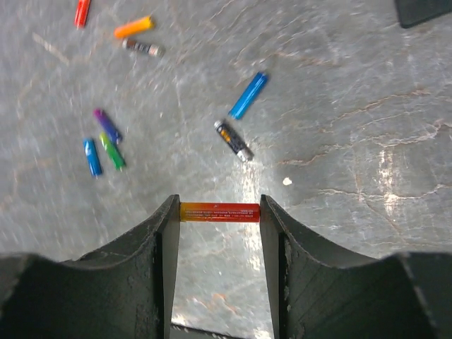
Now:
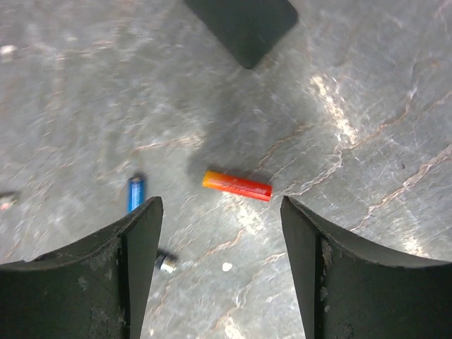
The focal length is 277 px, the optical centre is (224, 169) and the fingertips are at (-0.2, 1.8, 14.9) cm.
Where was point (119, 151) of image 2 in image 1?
[262, 49]
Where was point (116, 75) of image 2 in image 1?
out of view
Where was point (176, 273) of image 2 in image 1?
[243, 168]
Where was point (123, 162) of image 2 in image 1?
[260, 59]
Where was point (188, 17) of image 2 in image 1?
out of view
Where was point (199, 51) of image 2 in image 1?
out of view
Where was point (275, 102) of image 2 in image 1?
[409, 62]
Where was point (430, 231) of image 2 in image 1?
out of view
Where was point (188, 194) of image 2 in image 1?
[293, 106]
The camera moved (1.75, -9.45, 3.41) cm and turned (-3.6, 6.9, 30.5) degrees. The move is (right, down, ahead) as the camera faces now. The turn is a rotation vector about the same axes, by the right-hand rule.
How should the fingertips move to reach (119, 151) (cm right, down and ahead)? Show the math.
Same point in image 1: (262, 49)
Lens distortion: small
With the camera's turn undone = (262, 49) rotated by (3.6, -6.9, -30.5) degrees = (158, 34)
Shift in y = 34 - 151 = -117 px
Pixels from centre = 34 - 169 = -135 px
Depth = (focal length * move down - pixels from centre * move ahead) / shift = (277 * (-9.45) - (-135) * 3.41) / (-117) = (-2617.65 - (-460.35)) / (-117) = -2157.3 / (-117) = 18.4 cm
Right of the camera = (x - centre x) * depth / focal length = (119 - 224) * 18.4 / 277 = -7.0 cm
Down from the camera = (y - centre y) * depth / focal length = (151 - 169) * 18.4 / 277 = -1.2 cm
From the fingertips = (right, down, depth) - fingertips = (-7.0, -1.2, 18.4) - (-0.2, 1.8, 14.9) = (-6.8, -3.0, 3.5) cm
Between the fingers? no
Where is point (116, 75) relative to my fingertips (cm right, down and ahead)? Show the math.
Same point in image 1: out of view, so can't triangulate
Depth ~ 16.7 cm
Right of the camera ~ -6.6 cm
Down from the camera ~ -5.8 cm
From the fingertips = (right, down, depth) - fingertips = (-6.6, -5.8, 16.7) - (-0.2, 1.8, 14.9) = (-6.4, -7.6, 1.8) cm
Between the fingers? no
